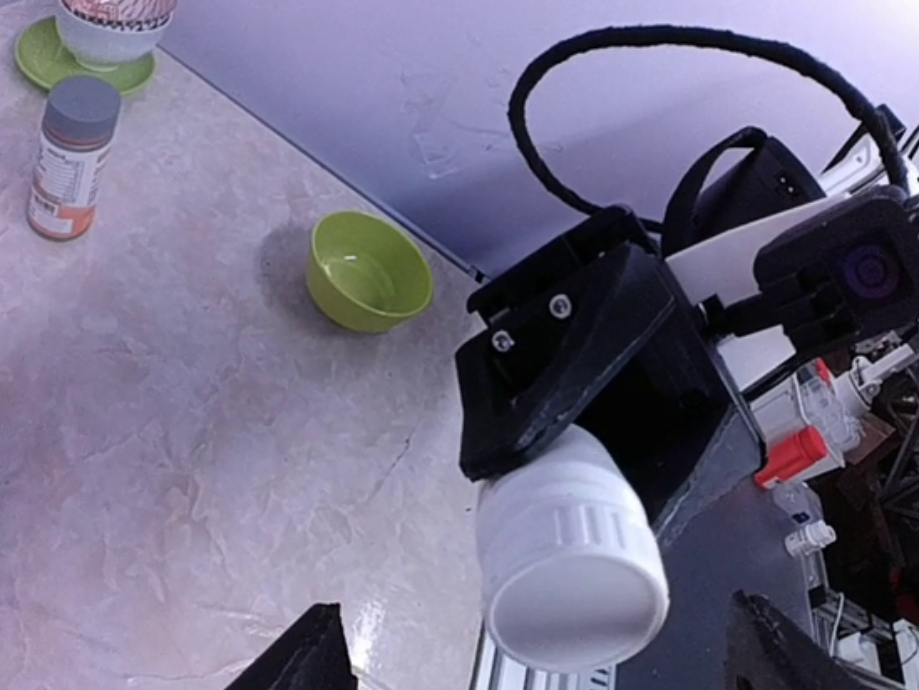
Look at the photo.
Imagine wiping the image blank with a sideways stroke beginning at the right border. Does the bottle at pixel (x=81, y=119) vanish ahead of the centre point?
(1) yes (2) no

2

Would the bottle at pixel (x=81, y=119) appear on the left or right if this photo were shown unmirrored?
(1) right (2) left

2

